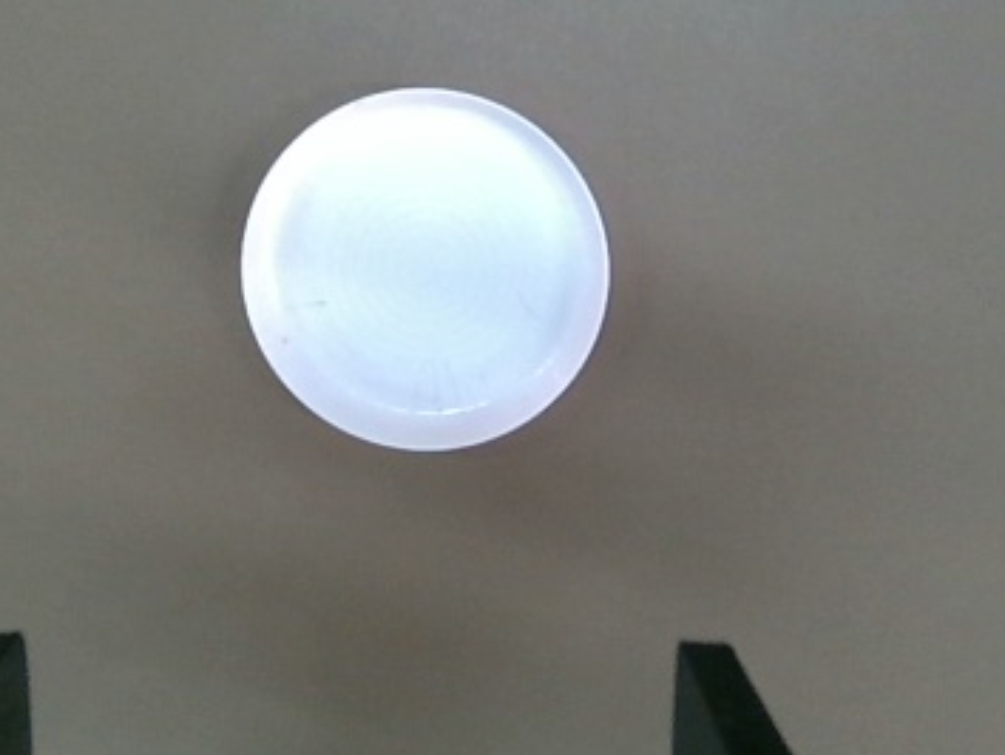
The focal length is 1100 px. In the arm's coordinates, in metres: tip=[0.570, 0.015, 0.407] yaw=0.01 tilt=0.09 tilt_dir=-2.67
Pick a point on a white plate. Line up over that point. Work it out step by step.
White plate: pixel (424, 265)
Where the gripper would land: (470, 262)
Error right in the image ≈ -0.023 m
Error up in the image ≈ -0.001 m
Image right, in the arm's axes = (cos(yaw), sin(yaw)) = (cos(0.01), sin(0.01)) = (1.000, 0.010)
Image up, in the arm's axes = (-sin(yaw), cos(yaw)) = (-0.010, 1.000)
Move = error right · image right + error up · image up = -0.023 · (1.000, 0.010) + (-0.001) · (-0.010, 1.000) = (-0.023, -0.001) m
Target = tip + move = (0.570, 0.015) + (-0.023, -0.001) = (0.547, 0.014) m
Distance to move = √((-0.023)² + (-0.001)²) = 0.023 m
Lined up before the move (within 0.02 m)? 0.023 ≥ 0.02, so no
